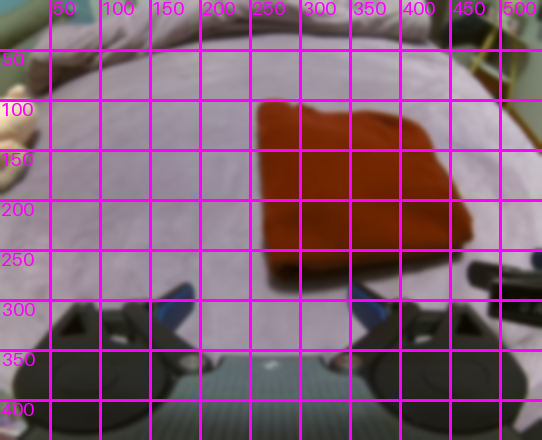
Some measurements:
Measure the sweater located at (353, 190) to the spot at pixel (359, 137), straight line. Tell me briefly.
My estimate is 3.6 in.
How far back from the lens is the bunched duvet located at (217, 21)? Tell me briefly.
Depth: 25.4 in.
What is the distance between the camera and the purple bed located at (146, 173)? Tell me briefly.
The camera is 13.4 in from the purple bed located at (146, 173).
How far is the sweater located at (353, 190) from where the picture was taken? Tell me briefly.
Roughly 9.5 in.
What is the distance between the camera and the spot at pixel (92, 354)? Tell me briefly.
2.2 in or so.
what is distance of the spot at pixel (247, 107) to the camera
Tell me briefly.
16.5 in.
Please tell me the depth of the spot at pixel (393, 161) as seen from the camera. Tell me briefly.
It's about 10.3 in away.
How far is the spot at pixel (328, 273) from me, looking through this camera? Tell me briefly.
Somewhere near 9.6 in.
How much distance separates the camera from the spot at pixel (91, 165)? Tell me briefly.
Somewhere near 14.3 in.
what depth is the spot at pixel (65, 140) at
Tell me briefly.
Around 16.8 in.
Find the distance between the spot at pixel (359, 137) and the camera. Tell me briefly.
I'd say 11.5 in.
